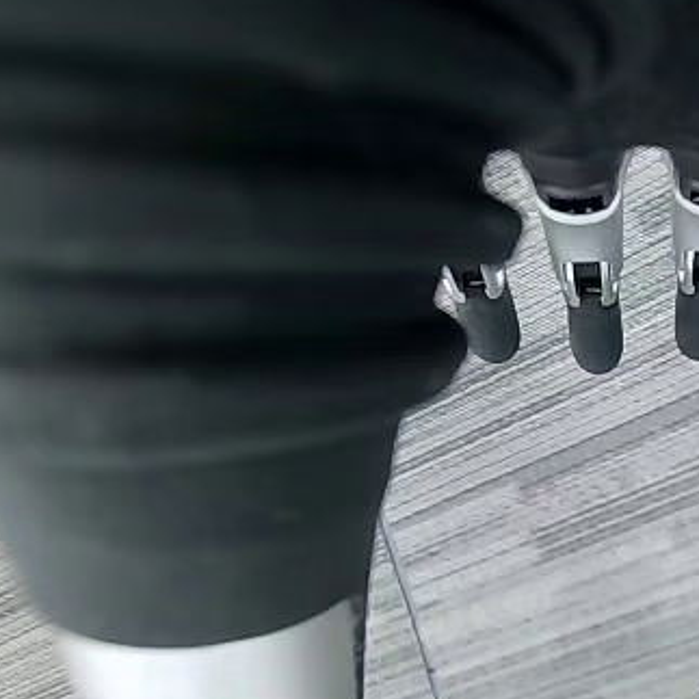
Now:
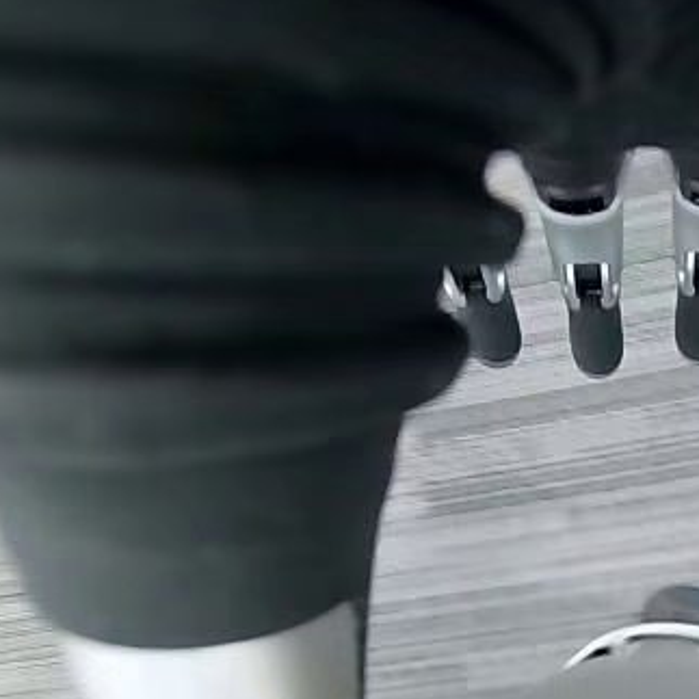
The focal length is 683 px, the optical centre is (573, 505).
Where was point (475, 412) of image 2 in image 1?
[569, 454]
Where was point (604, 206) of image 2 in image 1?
on the gripper
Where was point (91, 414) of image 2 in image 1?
on the gripper
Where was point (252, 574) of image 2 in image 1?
on the gripper
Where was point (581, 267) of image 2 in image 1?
on the gripper
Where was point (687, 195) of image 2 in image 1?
on the gripper
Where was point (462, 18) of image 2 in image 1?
on the gripper
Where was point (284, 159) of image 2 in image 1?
on the gripper
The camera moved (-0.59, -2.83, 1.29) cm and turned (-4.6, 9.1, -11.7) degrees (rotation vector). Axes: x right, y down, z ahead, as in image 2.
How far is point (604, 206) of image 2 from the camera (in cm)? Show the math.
Same point in image 1: it moves with the camera, so can't triangulate
Estimated depth ≈ 14.0 cm
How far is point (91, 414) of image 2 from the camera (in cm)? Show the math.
Same point in image 1: it moves with the camera, so can't triangulate
Estimated depth ≈ 5.4 cm
